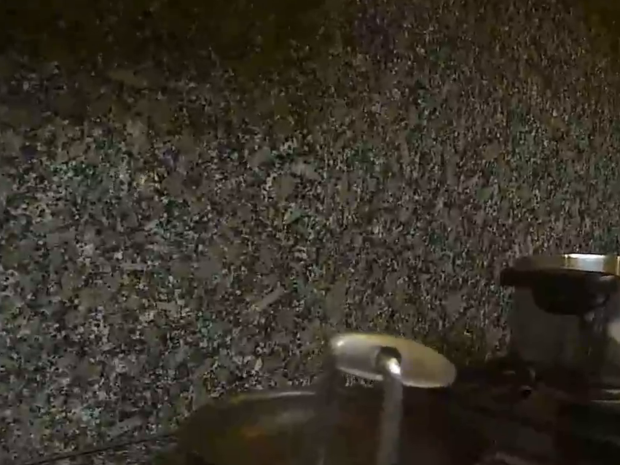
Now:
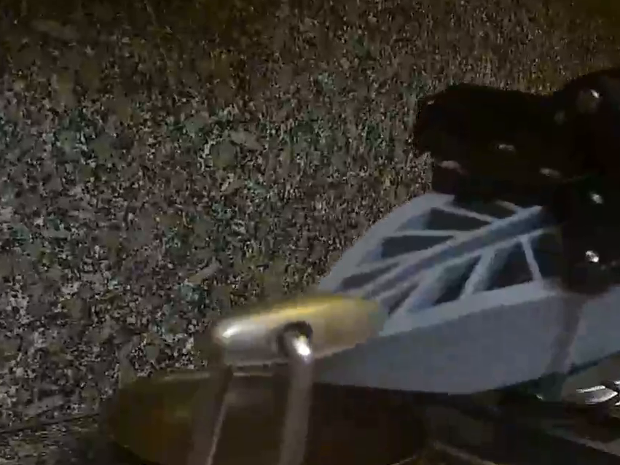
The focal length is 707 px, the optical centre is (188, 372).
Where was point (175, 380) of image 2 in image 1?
[247, 400]
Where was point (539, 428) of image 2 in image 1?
[595, 436]
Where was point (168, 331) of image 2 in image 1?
[237, 354]
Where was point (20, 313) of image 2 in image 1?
[102, 340]
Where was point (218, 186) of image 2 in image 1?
[280, 215]
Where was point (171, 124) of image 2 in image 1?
[236, 160]
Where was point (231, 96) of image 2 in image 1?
[290, 131]
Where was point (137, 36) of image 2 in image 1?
[202, 81]
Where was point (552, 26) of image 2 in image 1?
[595, 45]
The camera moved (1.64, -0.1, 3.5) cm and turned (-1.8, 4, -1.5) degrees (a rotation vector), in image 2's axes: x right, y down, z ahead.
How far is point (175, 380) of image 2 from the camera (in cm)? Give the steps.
In image 1: (247, 400)
Lens distortion: small
With the camera's turn undone = (247, 400) rotated by (1.8, -4, 1.5) degrees = (197, 379)
Disparity in x = 197 − 175 = 22 px
Pixels from centre = 197 − 188 = 9 px
Depth = (focal length × move right − pixels from centre × move ahead) / disparity = (707 × 1.64 − 9 × 3.5) / 22 = (1159.48 − 31.5) / 22 = 1127.98 / 22 = 51.3 cm
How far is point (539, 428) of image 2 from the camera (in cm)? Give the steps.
In image 1: (595, 436)
Lens distortion: too large to triangulate
Depth by eye ≈ 47.7 cm
